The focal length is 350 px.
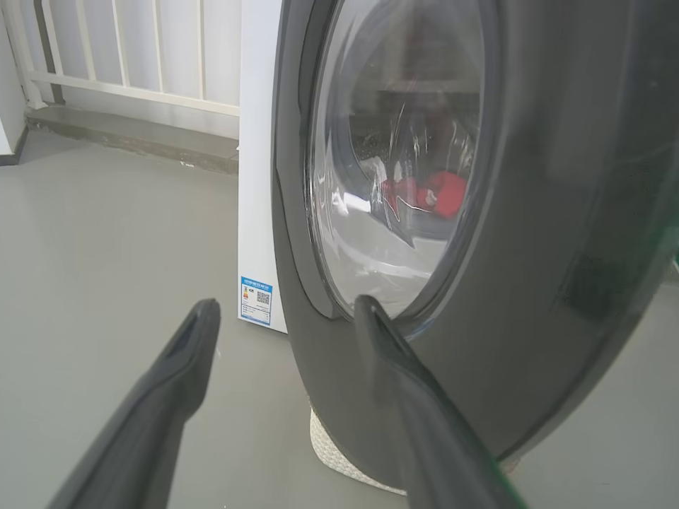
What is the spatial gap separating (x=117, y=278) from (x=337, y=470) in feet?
1.946

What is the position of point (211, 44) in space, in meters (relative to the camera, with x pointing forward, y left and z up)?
(1.188, 0.448, 0.738)

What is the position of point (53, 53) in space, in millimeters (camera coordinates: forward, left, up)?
(1199, 1087, 776)

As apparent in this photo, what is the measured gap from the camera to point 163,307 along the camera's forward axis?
67.4cm

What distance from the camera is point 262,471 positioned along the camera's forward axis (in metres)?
0.482

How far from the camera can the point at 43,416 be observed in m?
0.437

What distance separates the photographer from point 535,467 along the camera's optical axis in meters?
0.613

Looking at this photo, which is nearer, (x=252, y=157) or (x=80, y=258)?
(x=252, y=157)

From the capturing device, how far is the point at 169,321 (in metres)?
0.643

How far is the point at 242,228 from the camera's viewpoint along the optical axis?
0.588 metres

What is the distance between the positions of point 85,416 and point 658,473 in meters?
1.012

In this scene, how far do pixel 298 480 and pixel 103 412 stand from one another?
0.309 meters

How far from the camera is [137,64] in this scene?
1241 millimetres

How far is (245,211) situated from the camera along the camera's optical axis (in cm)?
57.1

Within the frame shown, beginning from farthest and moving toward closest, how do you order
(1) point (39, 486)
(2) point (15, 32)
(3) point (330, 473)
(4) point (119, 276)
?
1. (2) point (15, 32)
2. (4) point (119, 276)
3. (3) point (330, 473)
4. (1) point (39, 486)

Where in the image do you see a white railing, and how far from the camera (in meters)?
(120, 49), 1.203 meters

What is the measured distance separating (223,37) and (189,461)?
1.283 meters

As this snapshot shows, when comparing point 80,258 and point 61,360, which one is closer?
point 61,360
